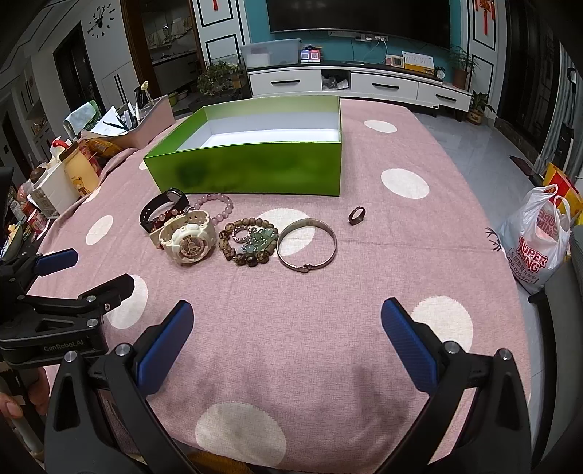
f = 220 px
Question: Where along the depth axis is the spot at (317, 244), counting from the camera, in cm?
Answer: 22.9 cm

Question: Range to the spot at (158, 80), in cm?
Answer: 211.1 cm

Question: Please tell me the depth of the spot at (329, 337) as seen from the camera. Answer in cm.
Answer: 16.7 cm

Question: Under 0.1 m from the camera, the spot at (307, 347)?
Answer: no

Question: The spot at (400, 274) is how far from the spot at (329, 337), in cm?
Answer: 9.2 cm

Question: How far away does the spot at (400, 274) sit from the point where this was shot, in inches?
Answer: 7.7 in

